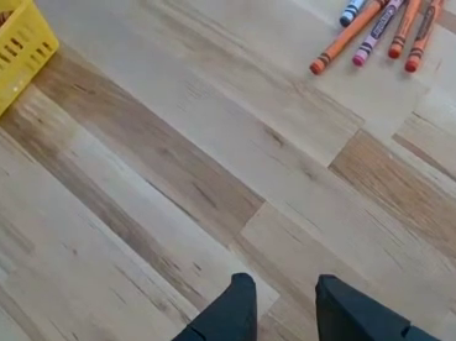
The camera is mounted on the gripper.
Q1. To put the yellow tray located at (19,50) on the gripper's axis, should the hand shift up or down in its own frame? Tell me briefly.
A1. It's up in the gripper's frame.

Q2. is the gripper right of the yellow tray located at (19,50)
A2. yes

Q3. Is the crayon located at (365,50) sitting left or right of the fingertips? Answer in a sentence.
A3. The side of the gripper that the crayon located at (365,50) is on is the right.

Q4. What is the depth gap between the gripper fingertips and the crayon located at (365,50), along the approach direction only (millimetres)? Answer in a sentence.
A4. The approach-axis offset between the TCP and the crayon located at (365,50) is 216 millimetres.

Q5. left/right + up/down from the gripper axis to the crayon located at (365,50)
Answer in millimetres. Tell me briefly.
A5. Move 68 millimetres right and 71 millimetres up.

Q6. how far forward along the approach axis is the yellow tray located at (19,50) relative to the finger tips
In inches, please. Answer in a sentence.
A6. Along where the gripper points, the separation between its tips and the yellow tray located at (19,50) is 9.0 inches.

